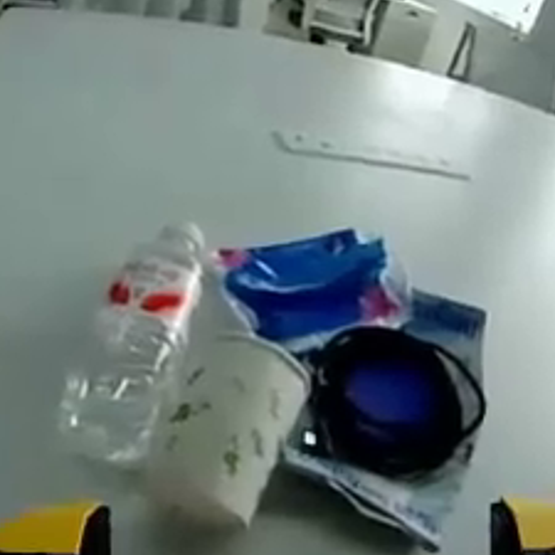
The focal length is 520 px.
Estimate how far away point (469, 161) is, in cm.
76.2
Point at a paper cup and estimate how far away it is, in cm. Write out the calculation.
Pixel: (245, 386)
Endpoints: (176, 405), (277, 451)
Apparent size = sqrt((277 - 176)^2 + (451 - 405)^2) = 111 px
True size ≈ 4.9 cm
Distance from the camera = focal length * true size / apparent size = 520 * 4.9 / 111 = 23.0 cm
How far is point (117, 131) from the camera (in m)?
0.517
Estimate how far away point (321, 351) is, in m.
0.332
